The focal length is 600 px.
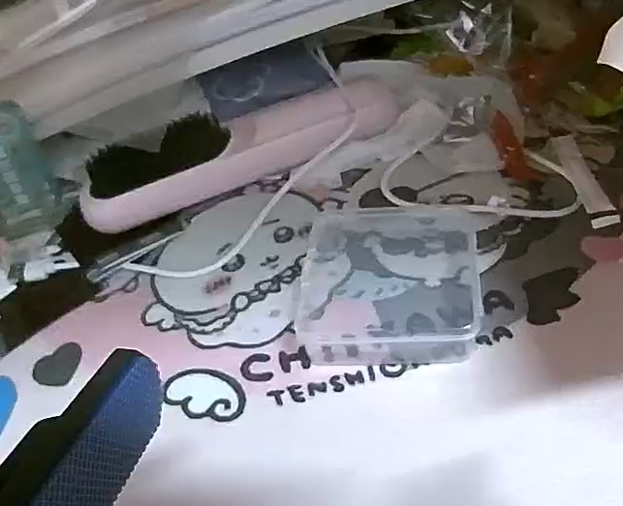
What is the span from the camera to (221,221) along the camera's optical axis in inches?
12.99

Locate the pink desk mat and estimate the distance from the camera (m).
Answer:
(404,497), 0.205 m

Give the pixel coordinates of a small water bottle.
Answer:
(1, 159)

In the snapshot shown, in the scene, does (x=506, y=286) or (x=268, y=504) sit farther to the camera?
(x=506, y=286)

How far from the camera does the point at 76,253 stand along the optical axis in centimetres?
32.6

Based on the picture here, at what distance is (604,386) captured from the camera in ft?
0.71

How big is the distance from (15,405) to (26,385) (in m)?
0.01

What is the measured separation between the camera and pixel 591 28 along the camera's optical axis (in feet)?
1.23

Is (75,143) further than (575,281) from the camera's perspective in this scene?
Yes

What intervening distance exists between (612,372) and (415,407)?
83 millimetres

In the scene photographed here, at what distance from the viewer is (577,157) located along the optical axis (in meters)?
0.31

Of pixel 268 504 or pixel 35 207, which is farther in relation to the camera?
pixel 35 207

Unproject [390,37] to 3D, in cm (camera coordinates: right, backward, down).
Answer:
(5.6, -41.2, -15.7)

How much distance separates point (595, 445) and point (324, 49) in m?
0.30

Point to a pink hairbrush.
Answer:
(229,159)

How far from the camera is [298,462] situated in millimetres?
223

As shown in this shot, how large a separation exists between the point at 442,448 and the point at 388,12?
0.32 metres

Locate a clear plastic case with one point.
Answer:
[395, 284]

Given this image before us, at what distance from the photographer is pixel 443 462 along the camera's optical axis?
0.21m

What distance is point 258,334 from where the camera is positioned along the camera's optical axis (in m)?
0.27

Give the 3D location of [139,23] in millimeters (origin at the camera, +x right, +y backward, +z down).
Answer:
(-108, -332, -135)
